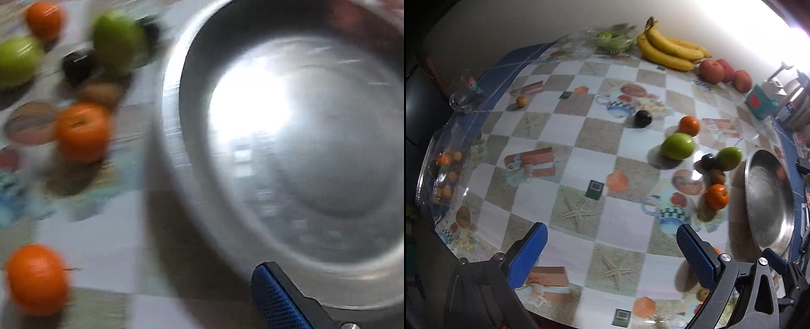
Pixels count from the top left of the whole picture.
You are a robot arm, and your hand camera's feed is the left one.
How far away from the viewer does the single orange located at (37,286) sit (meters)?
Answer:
0.132 m
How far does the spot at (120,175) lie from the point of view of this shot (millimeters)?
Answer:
192 mm
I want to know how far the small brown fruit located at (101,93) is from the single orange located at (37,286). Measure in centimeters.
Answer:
12.4 cm
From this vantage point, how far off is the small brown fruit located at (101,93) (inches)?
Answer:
7.6 in
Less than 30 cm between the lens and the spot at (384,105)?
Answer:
yes
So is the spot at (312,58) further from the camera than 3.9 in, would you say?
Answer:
yes
